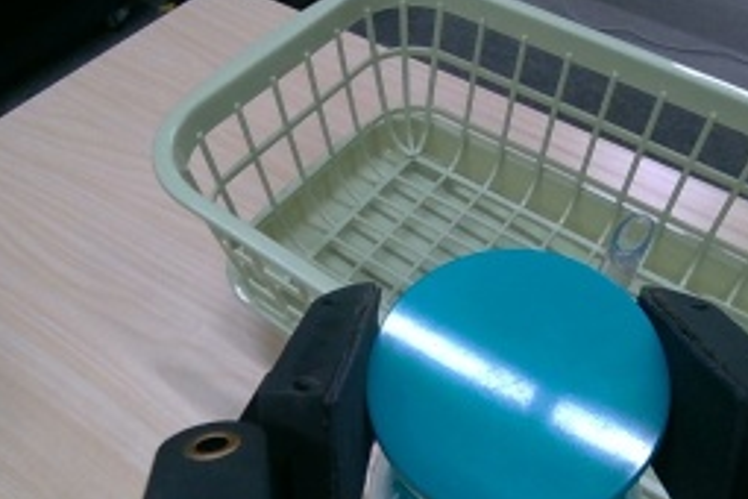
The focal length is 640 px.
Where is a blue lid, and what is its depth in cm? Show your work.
Location: (520, 377)
Opposite edges: (368, 388), (667, 388)
Apparent span = 667 - 368 = 299 px
True span ~ 3.8 cm
Distance = focal length * true span / apparent span = 640 * 3.8 / 299 = 8.1 cm
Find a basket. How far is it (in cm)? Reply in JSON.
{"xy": [432, 127], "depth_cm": 46.1}
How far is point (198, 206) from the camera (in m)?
0.28
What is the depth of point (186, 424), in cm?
38.0
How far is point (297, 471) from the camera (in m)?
0.07
